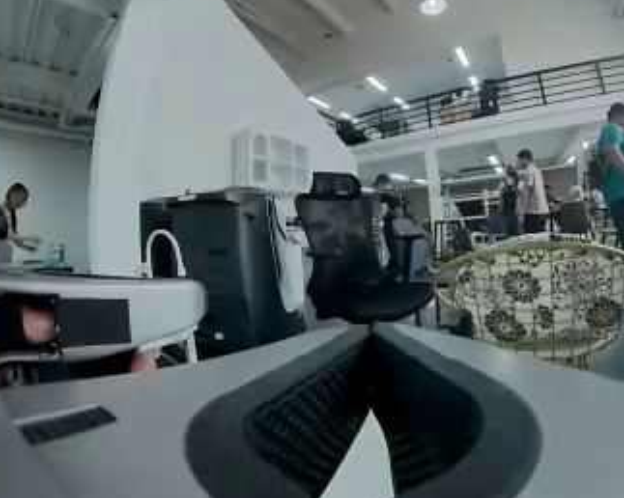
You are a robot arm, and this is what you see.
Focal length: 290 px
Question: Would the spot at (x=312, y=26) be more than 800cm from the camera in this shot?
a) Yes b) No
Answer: b

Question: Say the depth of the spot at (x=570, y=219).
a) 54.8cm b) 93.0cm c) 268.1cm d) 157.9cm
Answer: c

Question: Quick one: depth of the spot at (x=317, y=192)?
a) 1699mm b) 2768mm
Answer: a

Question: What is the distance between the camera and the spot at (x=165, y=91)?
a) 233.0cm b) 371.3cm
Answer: a

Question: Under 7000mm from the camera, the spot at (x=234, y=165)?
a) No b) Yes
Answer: b

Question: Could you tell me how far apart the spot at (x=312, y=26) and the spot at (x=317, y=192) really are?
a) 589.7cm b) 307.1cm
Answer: a

